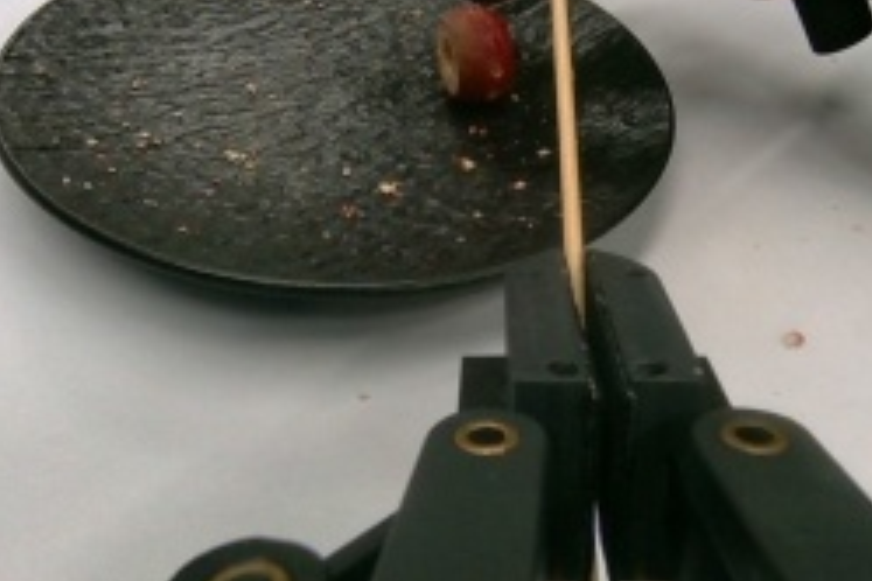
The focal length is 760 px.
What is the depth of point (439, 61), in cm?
25.9
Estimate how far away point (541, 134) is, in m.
0.25
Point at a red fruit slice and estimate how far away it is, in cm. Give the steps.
Location: (474, 33)
Edges: (478, 8), (478, 99)
Size in pixels = 99 - 8 = 91 px
True size ≈ 2.9 cm
Depth = focal length * true size / size in pixels = 760 * 2.9 / 91 = 24.2 cm
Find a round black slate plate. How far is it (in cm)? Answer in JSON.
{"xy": [225, 124], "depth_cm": 23.5}
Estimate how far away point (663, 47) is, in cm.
33.1
